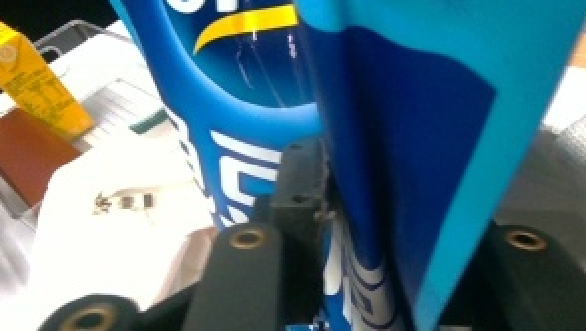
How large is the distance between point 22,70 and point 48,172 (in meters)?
0.138

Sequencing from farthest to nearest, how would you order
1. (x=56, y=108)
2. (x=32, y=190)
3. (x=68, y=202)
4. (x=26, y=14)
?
(x=26, y=14) > (x=56, y=108) > (x=32, y=190) > (x=68, y=202)

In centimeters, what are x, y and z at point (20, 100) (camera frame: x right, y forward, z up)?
(-24.4, 40.1, 5.9)

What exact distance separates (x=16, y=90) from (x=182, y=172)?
0.764ft

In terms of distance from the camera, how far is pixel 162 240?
0.242 m

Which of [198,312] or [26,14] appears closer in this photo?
[198,312]

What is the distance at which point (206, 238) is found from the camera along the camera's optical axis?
0.844 ft

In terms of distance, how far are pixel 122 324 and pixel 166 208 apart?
0.682ft

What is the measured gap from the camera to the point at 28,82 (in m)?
0.400

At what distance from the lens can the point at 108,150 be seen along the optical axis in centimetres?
25.3

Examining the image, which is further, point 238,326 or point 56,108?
point 56,108

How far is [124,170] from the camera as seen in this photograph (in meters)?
0.264

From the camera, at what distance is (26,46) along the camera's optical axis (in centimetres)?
38.8

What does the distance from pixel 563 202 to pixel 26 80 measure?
42.6 cm

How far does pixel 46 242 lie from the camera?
0.243m

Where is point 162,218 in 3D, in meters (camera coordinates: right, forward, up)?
(-0.075, 0.256, -0.030)

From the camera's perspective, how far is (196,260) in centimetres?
25.8
